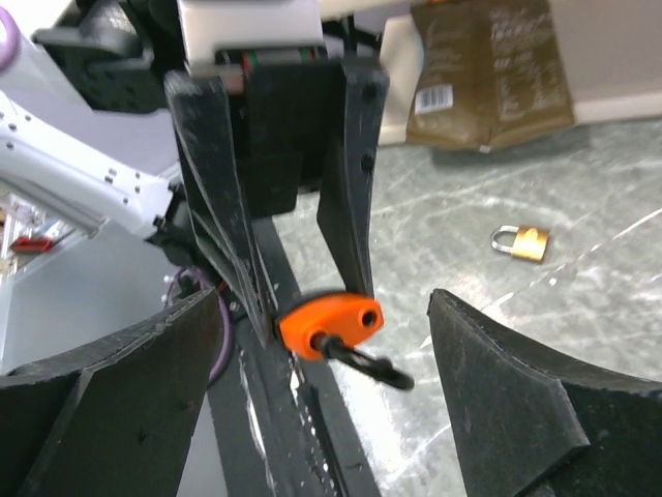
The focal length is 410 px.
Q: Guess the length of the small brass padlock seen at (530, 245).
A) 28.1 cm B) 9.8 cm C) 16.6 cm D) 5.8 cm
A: D
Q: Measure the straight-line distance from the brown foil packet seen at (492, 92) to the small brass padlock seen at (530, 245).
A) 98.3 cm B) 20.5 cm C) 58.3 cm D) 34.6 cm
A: B
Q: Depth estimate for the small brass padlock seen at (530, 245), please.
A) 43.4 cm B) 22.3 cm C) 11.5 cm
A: A
